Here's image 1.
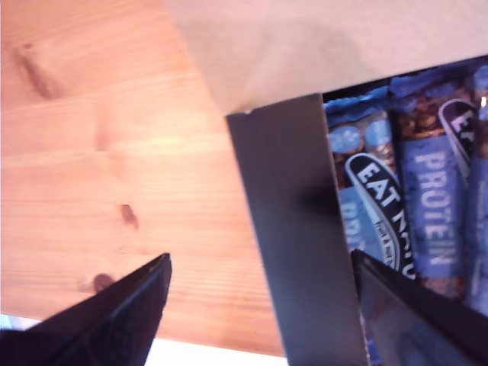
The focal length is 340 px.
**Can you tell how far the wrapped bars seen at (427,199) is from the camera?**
About 15.9 cm

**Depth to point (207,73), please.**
About 14.1 cm

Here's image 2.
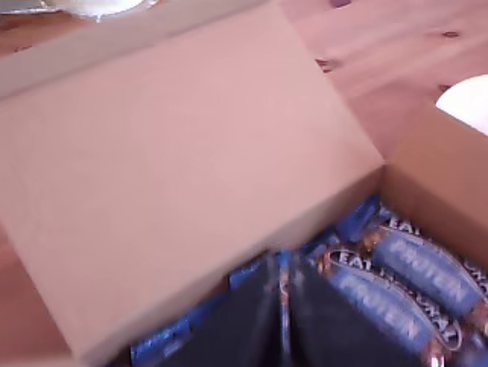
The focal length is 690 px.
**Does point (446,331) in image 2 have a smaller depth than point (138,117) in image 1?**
No

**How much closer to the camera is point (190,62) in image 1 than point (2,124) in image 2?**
8.8 cm

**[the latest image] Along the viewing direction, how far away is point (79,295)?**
About 32.0 cm

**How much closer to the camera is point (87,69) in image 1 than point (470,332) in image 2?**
6.4 cm

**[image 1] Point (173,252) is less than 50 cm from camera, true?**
Yes

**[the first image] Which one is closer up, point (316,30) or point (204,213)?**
Point (316,30)

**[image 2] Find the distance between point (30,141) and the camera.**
About 33.6 cm

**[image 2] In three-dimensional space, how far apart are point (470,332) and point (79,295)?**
About 18.9 cm

